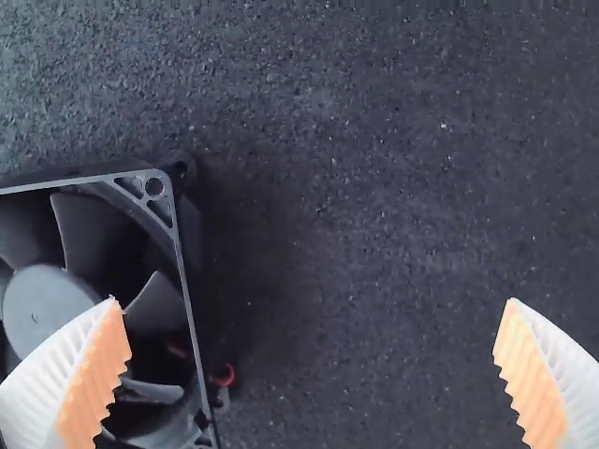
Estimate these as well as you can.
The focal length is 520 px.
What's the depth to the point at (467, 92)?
0.145m

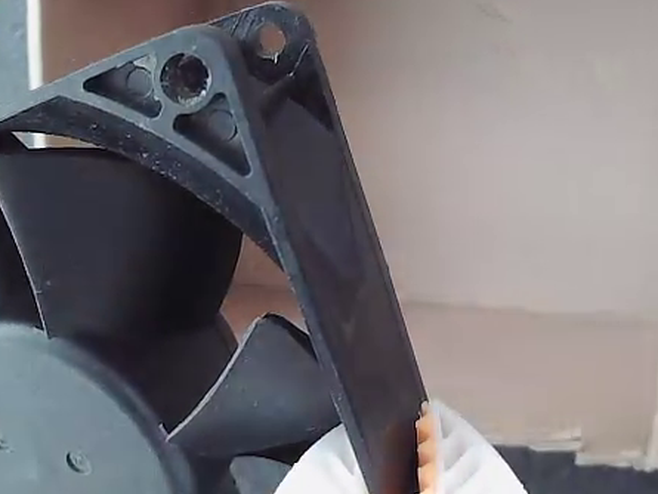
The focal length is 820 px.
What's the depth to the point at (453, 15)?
0.256m

